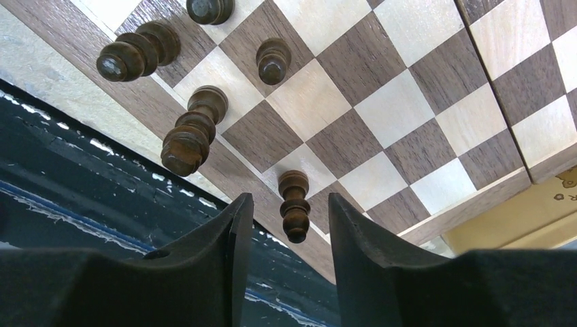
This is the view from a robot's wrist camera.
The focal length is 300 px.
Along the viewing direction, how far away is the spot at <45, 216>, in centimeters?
19.1 cm

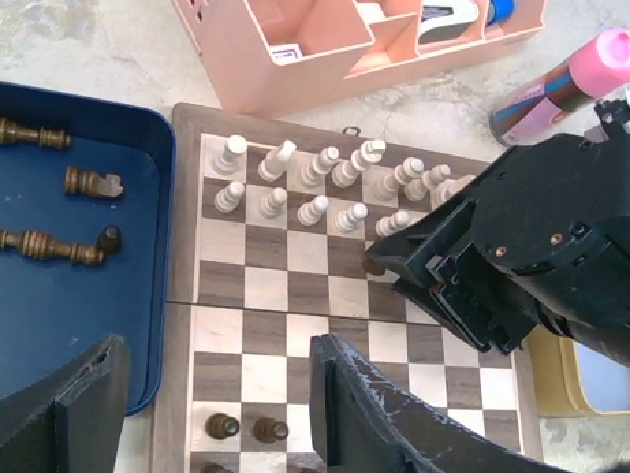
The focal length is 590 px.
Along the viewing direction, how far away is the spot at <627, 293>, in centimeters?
22.2 cm

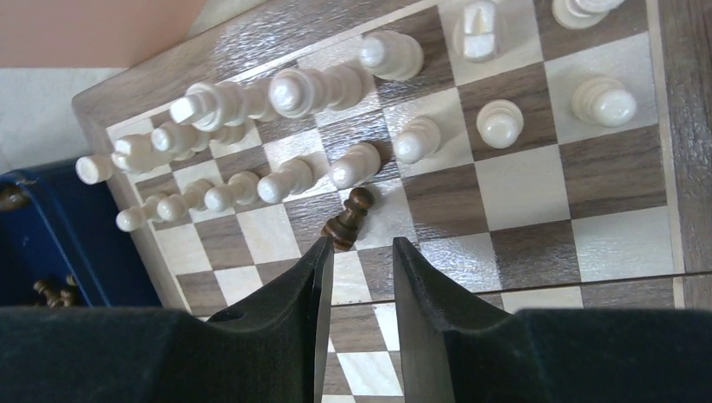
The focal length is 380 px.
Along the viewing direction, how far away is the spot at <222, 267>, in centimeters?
21.2 cm

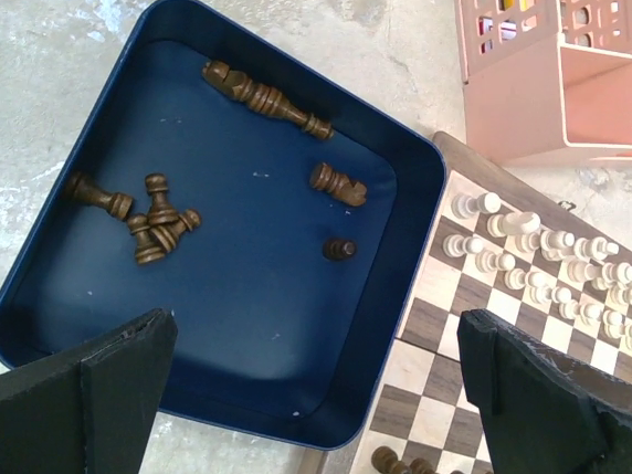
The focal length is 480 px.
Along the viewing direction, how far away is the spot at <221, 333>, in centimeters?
28.3 cm

